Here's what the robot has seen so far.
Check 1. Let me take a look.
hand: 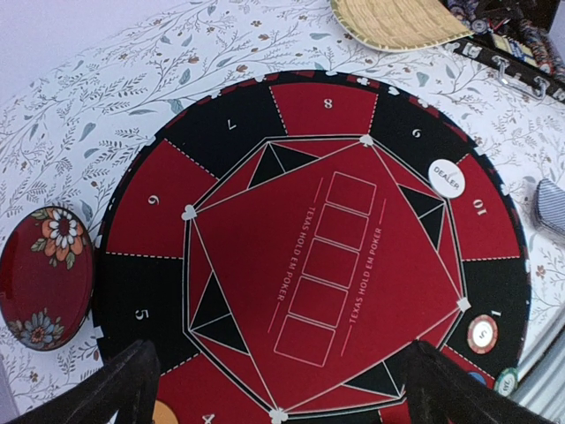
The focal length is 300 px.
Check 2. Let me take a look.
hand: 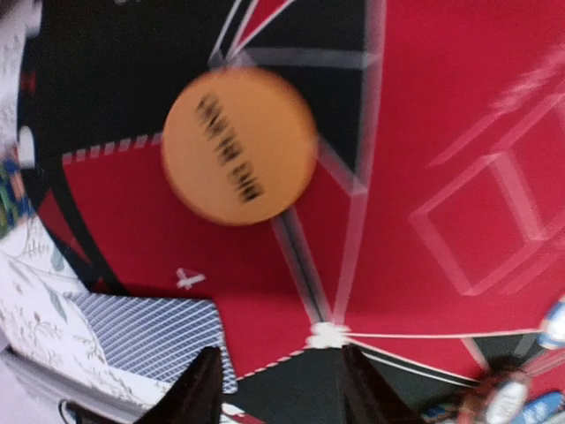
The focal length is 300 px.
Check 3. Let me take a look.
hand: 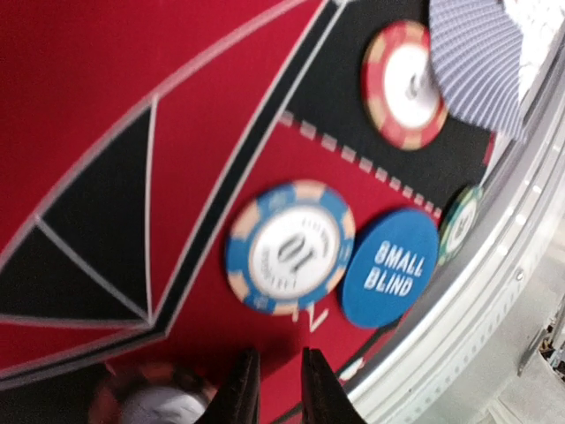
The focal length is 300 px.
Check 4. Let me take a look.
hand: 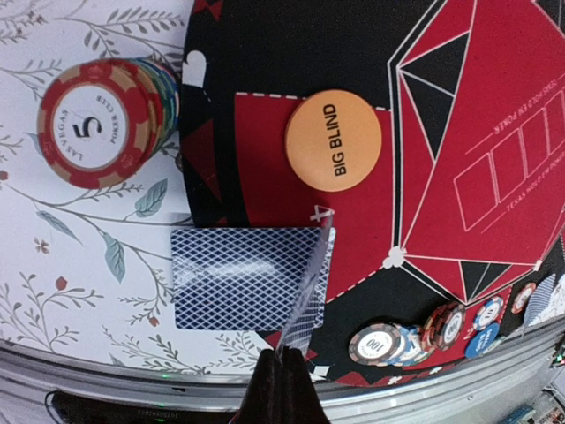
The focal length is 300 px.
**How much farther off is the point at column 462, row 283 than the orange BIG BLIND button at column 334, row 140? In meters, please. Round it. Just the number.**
0.07

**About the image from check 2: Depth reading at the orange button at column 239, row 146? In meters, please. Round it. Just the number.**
0.09

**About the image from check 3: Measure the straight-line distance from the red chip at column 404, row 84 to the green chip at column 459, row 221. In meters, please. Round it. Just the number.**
0.07

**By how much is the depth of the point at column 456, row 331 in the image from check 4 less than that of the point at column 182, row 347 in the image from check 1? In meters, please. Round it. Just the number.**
0.04

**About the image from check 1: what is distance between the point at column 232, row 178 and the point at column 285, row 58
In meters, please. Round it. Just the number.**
0.19

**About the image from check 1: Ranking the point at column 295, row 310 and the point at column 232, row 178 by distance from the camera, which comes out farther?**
point at column 232, row 178

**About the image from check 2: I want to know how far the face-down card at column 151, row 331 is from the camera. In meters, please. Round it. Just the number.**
0.13

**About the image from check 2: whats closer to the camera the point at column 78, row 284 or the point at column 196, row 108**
point at column 196, row 108

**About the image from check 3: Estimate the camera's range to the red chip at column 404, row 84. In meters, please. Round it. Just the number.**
0.08

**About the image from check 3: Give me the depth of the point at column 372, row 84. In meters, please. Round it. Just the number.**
0.08

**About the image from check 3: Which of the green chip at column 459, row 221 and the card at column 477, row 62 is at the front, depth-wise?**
card

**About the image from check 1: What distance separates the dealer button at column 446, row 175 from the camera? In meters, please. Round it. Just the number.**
0.30

